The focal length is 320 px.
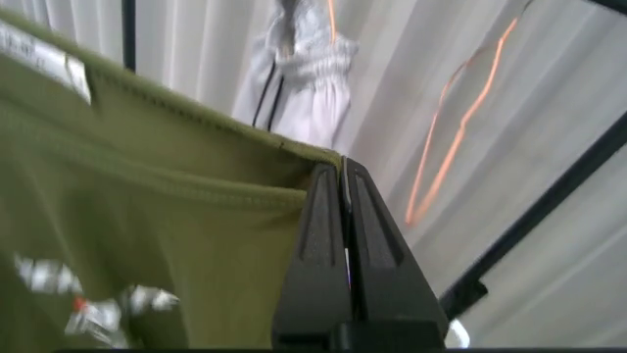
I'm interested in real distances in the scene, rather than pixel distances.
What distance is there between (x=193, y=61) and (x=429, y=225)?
43.45 inches

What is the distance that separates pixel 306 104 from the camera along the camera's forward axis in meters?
0.337

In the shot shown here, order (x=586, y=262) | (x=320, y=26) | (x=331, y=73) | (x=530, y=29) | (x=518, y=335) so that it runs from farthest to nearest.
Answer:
(x=518, y=335)
(x=586, y=262)
(x=530, y=29)
(x=320, y=26)
(x=331, y=73)

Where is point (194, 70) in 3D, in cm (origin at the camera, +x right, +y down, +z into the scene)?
(-47.6, -41.7, 128.2)

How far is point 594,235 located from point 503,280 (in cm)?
31.1

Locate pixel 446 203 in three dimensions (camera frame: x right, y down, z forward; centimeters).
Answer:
(45.6, 10.3, 107.7)

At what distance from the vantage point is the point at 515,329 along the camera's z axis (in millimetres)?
1159

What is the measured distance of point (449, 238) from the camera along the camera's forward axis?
3.703 ft

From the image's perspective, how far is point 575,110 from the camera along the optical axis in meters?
0.820

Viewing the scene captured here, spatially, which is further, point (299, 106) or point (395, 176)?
point (395, 176)

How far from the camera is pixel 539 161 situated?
907mm

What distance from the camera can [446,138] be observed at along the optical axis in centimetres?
98.6

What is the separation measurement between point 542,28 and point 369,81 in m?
0.453

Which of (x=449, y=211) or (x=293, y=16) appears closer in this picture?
(x=293, y=16)

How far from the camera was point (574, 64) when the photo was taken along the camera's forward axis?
77.8 cm

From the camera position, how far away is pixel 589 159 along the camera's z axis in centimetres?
35.7

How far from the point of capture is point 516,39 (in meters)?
0.804

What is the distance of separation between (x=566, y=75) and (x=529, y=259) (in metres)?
0.586

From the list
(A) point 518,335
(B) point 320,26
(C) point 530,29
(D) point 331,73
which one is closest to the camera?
(D) point 331,73

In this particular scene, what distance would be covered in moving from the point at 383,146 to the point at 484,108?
0.320 m

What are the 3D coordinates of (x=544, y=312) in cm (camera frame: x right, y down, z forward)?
(80.0, 48.1, 107.9)

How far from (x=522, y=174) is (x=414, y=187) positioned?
31.8 cm

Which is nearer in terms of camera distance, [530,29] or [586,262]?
[530,29]
